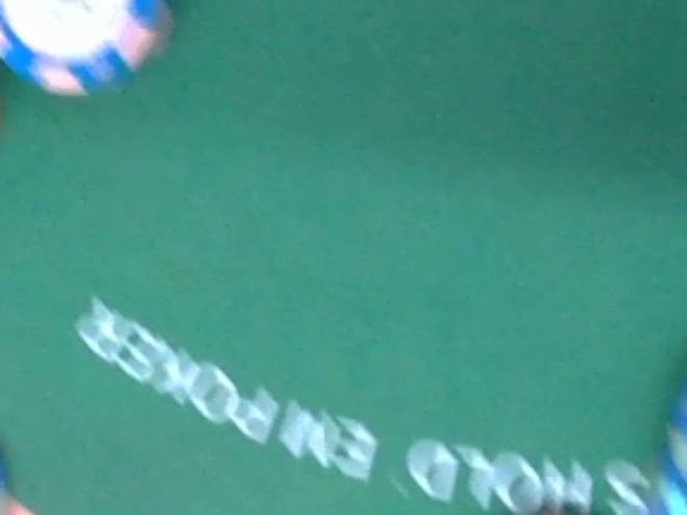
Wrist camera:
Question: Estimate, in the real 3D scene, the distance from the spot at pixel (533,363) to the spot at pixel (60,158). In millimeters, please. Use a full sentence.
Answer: The spot at pixel (533,363) and the spot at pixel (60,158) sit about 116 millimetres from each other.

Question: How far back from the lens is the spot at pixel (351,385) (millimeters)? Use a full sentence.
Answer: The spot at pixel (351,385) sits 208 millimetres from the camera.

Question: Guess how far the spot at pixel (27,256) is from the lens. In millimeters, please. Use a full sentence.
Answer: Along the camera's viewing axis, the spot at pixel (27,256) is 222 millimetres out.

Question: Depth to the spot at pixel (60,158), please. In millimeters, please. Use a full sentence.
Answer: The spot at pixel (60,158) has a depth from the camera of 219 millimetres.

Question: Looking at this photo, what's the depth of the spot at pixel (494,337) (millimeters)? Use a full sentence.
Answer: The camera sees the spot at pixel (494,337) at a depth of 201 millimetres.

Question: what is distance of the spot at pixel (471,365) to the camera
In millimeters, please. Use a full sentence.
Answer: Measured from the camera, the spot at pixel (471,365) is 202 millimetres away.

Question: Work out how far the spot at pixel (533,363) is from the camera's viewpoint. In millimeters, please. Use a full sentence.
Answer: The range from the camera to the spot at pixel (533,363) is 199 millimetres.

